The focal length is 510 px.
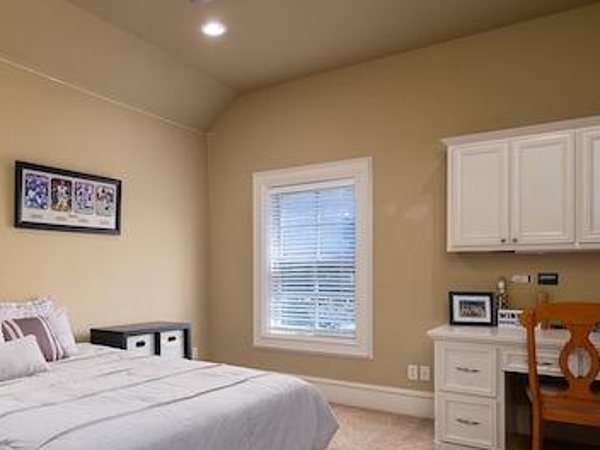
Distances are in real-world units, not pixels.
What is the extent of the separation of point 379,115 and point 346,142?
35 centimetres

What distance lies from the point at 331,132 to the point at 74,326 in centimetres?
285

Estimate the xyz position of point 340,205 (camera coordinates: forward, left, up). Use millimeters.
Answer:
(4799, -330, 164)

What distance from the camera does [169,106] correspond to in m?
4.80

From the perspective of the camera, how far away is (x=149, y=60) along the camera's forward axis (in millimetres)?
4207

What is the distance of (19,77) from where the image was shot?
3508 mm

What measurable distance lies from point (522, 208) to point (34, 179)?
346 cm

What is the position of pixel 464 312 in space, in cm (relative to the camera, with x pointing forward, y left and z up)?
(406, -121, -68)

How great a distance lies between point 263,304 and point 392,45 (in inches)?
101

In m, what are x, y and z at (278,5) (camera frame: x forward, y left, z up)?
(3.65, 0.18, 1.50)

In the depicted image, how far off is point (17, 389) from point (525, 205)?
3363 mm

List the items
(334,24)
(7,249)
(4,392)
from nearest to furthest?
(4,392)
(7,249)
(334,24)

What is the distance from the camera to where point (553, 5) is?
3.93 metres

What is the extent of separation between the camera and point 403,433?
12.5ft

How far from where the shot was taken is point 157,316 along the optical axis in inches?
183

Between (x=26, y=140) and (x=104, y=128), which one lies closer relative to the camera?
(x=26, y=140)

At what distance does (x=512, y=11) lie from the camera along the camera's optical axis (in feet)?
13.0

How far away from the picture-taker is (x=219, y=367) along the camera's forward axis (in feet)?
9.41

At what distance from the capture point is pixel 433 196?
436cm

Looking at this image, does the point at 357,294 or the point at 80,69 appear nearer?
the point at 80,69

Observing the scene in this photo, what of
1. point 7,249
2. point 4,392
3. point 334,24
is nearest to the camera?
point 4,392

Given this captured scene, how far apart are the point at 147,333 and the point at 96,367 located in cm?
116
